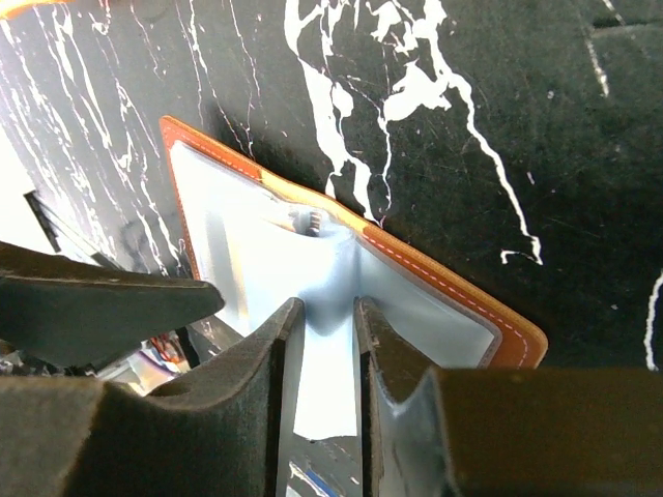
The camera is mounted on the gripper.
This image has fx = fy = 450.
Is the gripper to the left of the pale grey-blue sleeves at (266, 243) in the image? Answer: no
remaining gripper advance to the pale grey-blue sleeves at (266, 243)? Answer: The pale grey-blue sleeves at (266, 243): 0.020 m.
